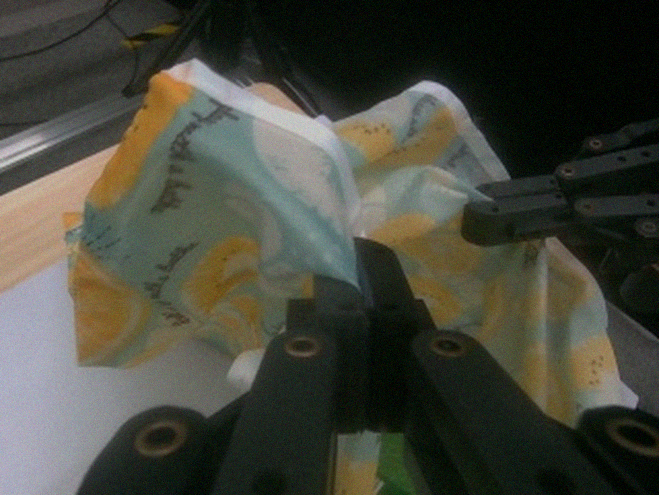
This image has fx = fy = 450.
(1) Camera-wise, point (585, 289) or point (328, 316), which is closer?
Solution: point (328, 316)
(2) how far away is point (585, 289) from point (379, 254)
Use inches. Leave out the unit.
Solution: 5.2
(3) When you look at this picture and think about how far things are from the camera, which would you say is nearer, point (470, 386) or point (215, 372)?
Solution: point (470, 386)
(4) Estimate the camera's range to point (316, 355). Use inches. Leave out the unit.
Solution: 2.8
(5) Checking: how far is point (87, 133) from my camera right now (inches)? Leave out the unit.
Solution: 50.4
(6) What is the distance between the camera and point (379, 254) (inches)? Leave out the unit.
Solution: 4.6
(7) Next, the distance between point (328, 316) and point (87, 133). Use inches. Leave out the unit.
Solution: 56.6
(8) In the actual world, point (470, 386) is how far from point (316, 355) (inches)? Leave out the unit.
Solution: 0.9
